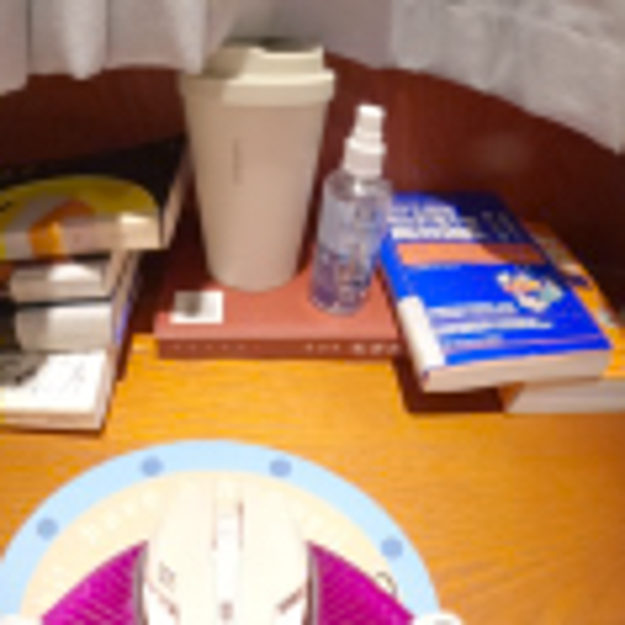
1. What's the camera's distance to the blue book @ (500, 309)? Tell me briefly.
Maybe 289 millimeters.
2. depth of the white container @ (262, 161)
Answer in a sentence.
Its depth is about 252 millimeters.
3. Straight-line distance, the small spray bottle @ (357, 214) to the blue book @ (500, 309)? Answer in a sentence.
My estimate is 114 millimeters.
